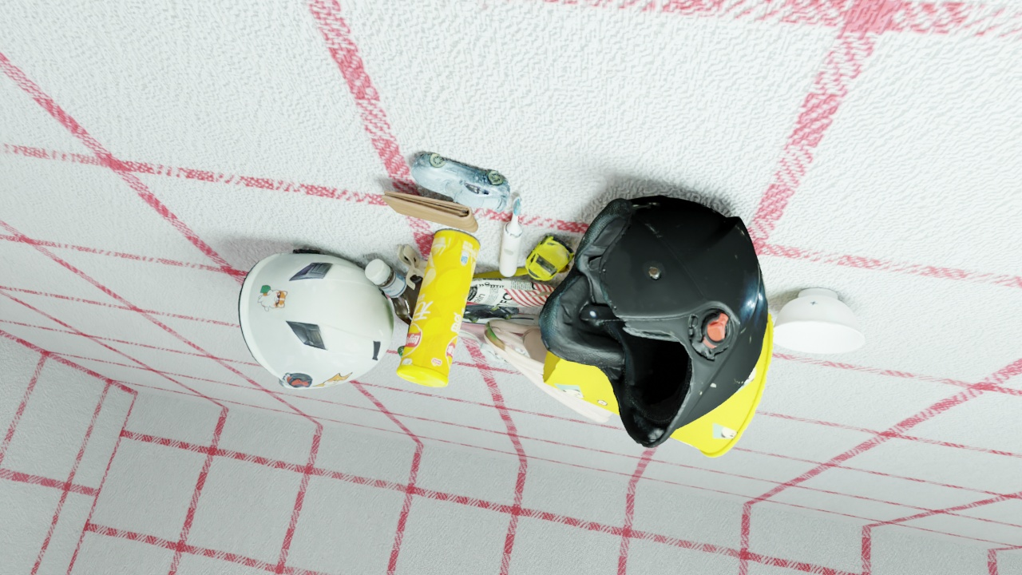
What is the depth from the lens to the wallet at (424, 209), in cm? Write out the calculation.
Opposite edges: (383, 197), (477, 222)
Actual span parallel to the image plane ≈ 12.6 cm
Apparent span = √((477 − 383)² + (222 − 197)²) = 97 px
Focal length ≈ 730 px
Depth = focal length × actual span ÷ apparent span = 730 × 12.6 ÷ 97 = 94.8 cm
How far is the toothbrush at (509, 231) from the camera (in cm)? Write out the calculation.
Opposite edges: (517, 195), (506, 277)
Actual span parallel to the image plane ≈ 11.1 cm
Apparent span = √((517 − 506)² + (277 − 195)²) = 83 px
Depth = focal length × actual span ÷ apparent span = 730 × 11.1 ÷ 83 = 97.6 cm
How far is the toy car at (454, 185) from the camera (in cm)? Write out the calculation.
Opposite edges: (410, 168), (510, 198)
Actual span parallel to the image plane ≈ 12.3 cm
Apparent span = √((510 − 410)² + (198 − 168)²) = 104 px
Depth = focal length × actual span ÷ apparent span = 730 × 12.3 ÷ 104 = 86.3 cm
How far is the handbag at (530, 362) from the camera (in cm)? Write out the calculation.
Opposite edges: (486, 324), (612, 414)
Actual span parallel to the image plane ≈ 25.0 cm
Apparent span = √((612 − 486)² + (414 − 324)²) = 155 px
Depth = focal length × actual span ÷ apparent span = 730 × 25.0 ÷ 155 = 117.7 cm
